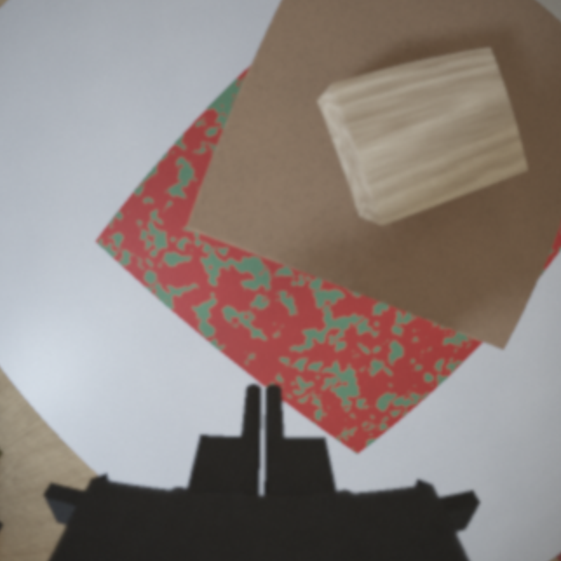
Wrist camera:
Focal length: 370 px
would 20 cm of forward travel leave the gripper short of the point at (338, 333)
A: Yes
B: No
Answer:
B: No
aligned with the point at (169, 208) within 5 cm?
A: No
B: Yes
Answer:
A: No
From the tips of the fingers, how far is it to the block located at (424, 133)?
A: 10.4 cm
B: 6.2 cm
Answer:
A: 10.4 cm
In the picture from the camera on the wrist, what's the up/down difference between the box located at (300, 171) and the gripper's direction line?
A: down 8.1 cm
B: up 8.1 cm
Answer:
B: up 8.1 cm
